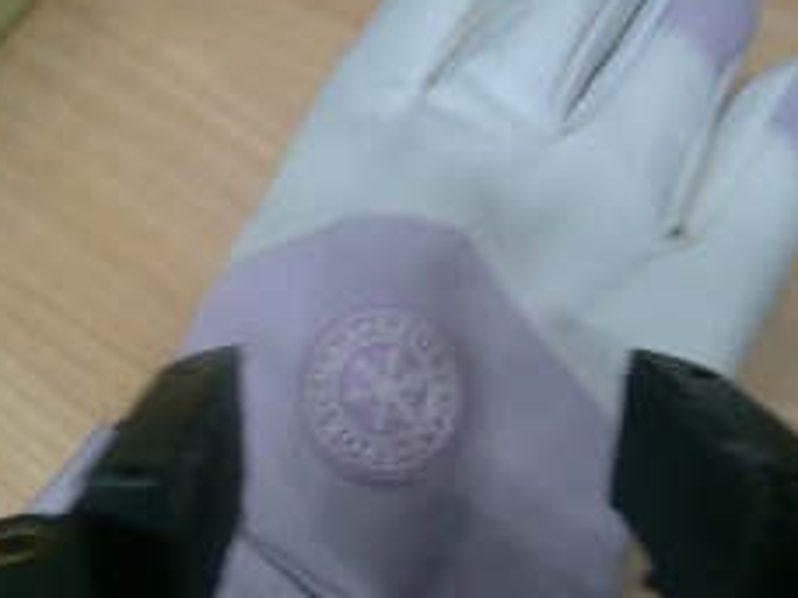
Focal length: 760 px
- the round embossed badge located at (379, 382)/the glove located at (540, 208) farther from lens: the glove
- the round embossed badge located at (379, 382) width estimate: 2 centimeters
